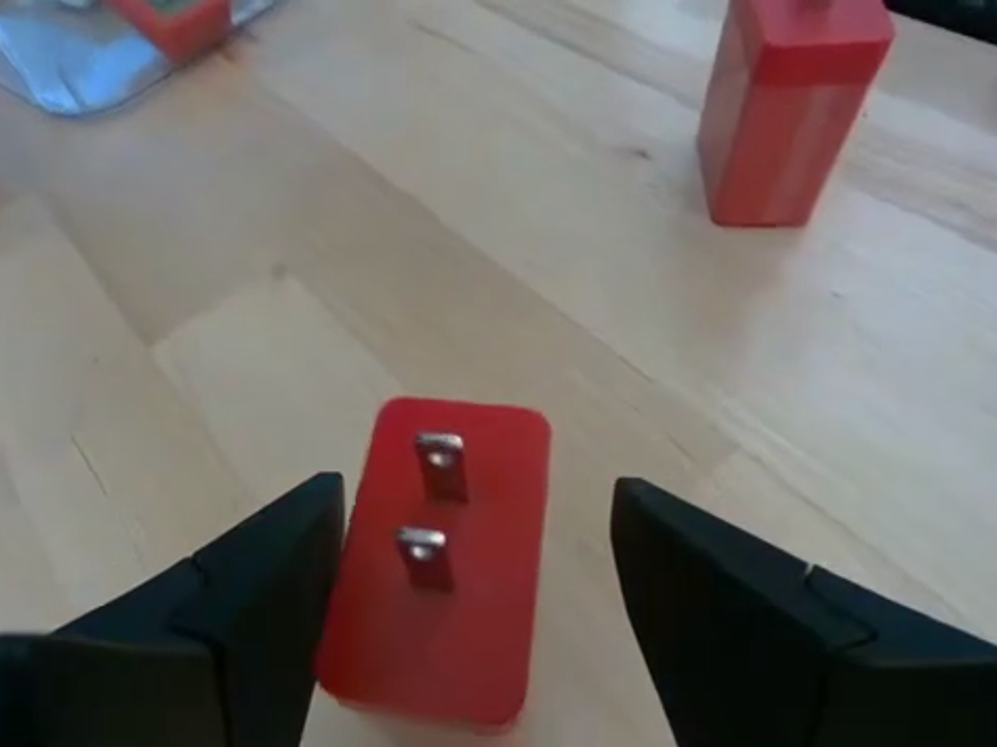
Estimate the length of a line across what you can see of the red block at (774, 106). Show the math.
True span ≈ 3.9 cm
Edges: (710, 90), (851, 125)
Span in the image = √((851 − 710)² + (125 − 90)²) = 145 px
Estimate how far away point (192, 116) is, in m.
0.27
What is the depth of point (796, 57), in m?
0.15
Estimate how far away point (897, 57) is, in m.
0.23
